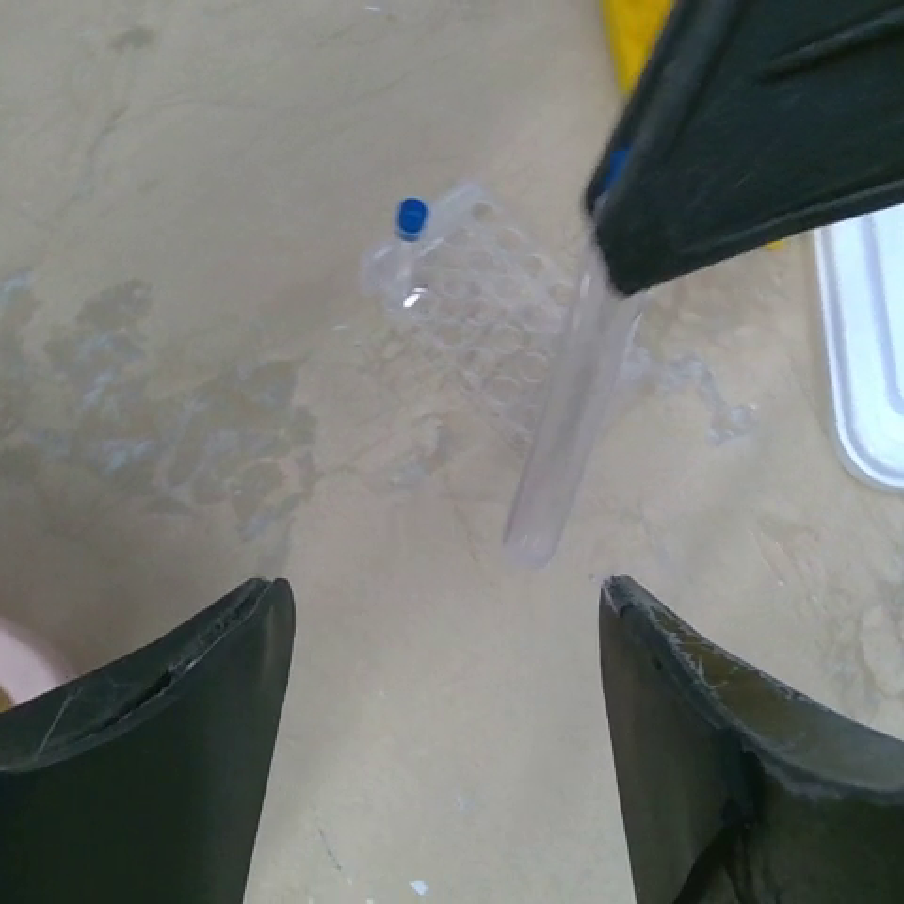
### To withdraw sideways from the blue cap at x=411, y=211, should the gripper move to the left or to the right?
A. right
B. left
A

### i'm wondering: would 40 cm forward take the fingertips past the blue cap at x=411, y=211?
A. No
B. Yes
B

